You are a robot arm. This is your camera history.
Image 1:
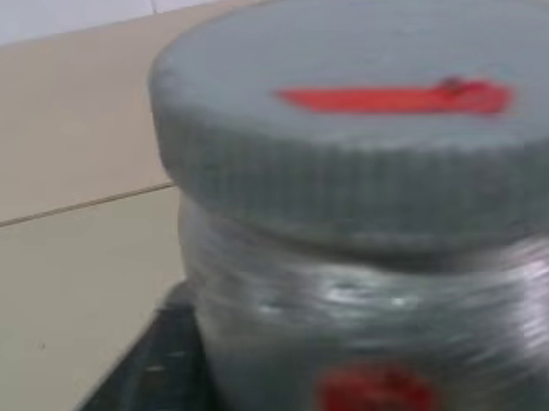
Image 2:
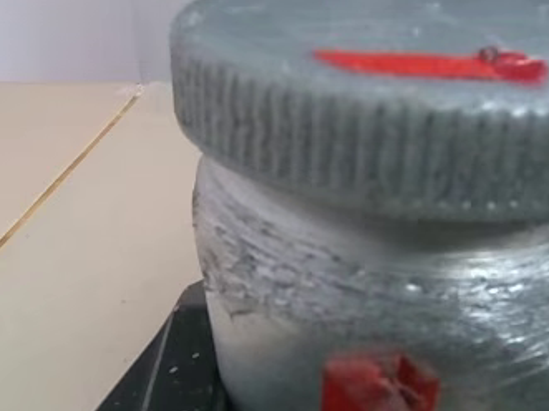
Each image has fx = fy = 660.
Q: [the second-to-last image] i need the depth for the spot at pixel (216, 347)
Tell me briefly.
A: It's about 6.4cm away.
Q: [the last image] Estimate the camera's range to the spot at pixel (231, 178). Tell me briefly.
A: That's 5.7cm.
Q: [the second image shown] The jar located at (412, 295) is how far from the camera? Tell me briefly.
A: The camera is 5.2cm from the jar located at (412, 295).
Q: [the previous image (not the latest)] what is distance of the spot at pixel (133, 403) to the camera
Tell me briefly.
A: Close to 6.6cm.
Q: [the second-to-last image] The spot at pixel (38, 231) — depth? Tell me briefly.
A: Its depth is about 26.5cm.
